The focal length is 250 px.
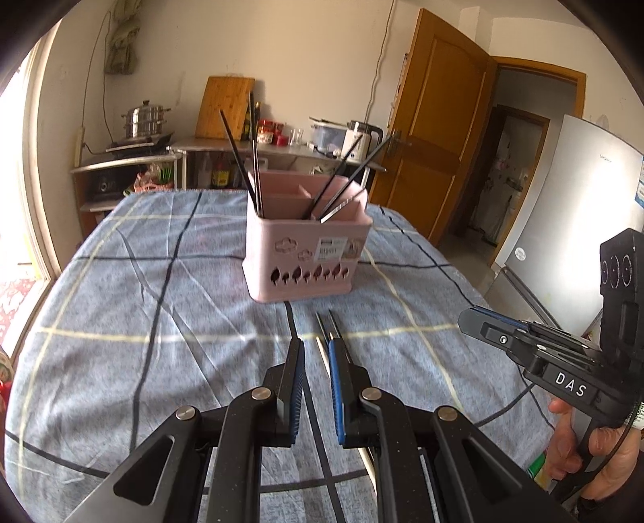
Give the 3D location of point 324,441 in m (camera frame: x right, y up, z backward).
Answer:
(0.004, -0.139, -0.184)

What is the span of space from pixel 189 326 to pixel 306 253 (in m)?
0.16

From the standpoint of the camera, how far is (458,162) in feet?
4.81

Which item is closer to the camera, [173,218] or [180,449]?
[180,449]

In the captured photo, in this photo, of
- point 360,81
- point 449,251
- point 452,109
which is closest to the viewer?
point 452,109

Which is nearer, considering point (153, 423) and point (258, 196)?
point (153, 423)

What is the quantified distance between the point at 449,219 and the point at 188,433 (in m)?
2.15

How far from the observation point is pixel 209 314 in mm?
266

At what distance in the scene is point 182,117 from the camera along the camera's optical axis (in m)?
1.16

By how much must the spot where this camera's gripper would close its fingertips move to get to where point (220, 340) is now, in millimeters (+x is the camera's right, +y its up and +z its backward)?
(-104, -27, -112)

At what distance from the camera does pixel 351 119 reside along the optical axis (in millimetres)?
1463

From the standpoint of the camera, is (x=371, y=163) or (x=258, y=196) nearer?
(x=258, y=196)

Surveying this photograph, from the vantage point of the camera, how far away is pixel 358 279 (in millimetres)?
385

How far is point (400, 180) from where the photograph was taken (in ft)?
4.87

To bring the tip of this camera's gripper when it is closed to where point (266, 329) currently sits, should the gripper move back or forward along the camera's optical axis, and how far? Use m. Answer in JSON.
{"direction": "forward", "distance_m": 0.139}

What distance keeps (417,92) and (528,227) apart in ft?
3.40

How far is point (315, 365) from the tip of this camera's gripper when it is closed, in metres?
0.13

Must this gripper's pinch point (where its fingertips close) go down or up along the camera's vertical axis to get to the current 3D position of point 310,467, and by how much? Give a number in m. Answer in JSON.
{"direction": "down", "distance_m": 0.118}

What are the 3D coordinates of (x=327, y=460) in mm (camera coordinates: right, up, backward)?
(7, -151, -170)

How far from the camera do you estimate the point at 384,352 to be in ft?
0.91

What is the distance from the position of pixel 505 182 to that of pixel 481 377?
388.1cm

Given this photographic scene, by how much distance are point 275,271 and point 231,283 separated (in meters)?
0.07

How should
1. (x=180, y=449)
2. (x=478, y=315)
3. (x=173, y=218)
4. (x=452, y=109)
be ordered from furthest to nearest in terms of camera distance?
(x=452, y=109), (x=173, y=218), (x=478, y=315), (x=180, y=449)

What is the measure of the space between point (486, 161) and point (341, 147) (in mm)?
2414

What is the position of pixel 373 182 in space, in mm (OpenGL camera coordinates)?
(347, 629, -1460)

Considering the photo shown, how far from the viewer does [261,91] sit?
120.9cm

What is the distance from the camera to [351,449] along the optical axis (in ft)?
0.59
